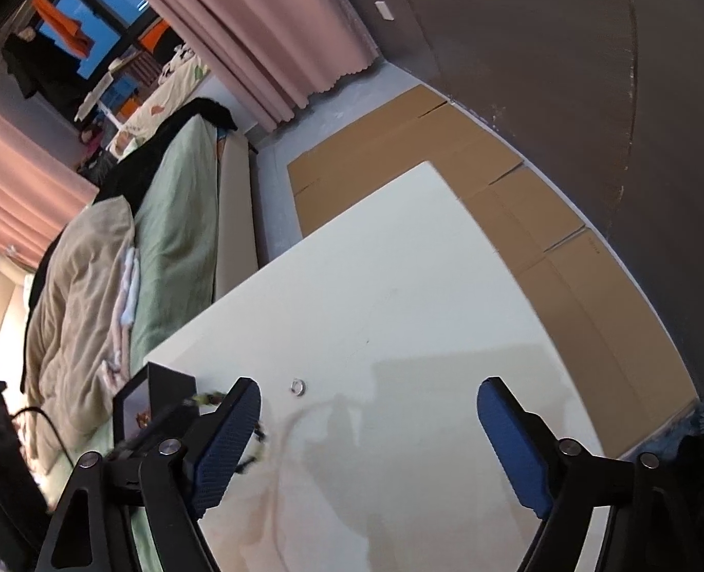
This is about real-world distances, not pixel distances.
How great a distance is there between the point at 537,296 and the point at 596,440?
52.4 centimetres

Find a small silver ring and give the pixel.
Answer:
(298, 385)

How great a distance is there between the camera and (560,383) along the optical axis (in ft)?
0.45

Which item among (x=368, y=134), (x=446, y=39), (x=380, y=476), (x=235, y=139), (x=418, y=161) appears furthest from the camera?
(x=235, y=139)

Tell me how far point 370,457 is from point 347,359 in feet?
0.23

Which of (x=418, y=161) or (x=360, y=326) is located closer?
(x=360, y=326)

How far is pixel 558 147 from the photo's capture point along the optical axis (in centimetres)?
52.8

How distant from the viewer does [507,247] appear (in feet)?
2.12

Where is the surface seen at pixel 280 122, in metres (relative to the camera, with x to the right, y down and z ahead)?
(-0.389, -0.879, 1.513)

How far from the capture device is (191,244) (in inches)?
25.98

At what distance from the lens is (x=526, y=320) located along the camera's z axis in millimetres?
162

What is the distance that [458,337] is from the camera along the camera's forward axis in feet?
0.60

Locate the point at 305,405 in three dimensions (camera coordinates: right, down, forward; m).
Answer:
(-0.035, 0.087, 0.218)

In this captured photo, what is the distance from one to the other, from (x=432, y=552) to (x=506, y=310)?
0.503ft

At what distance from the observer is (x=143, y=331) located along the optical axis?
0.44m

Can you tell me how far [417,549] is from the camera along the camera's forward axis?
136 mm

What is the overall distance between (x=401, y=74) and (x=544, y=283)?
1199 mm

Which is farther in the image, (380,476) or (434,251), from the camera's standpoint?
(434,251)
